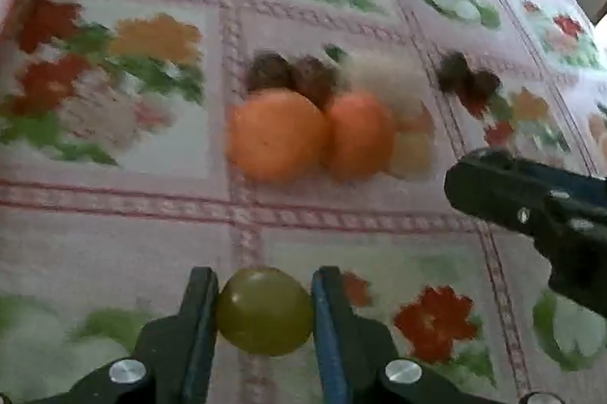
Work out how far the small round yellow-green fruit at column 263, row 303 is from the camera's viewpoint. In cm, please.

11.1cm

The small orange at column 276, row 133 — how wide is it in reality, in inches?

1.5in

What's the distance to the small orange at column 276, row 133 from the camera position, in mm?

168mm

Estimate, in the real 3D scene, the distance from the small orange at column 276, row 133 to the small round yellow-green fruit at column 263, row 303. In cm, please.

7.2cm

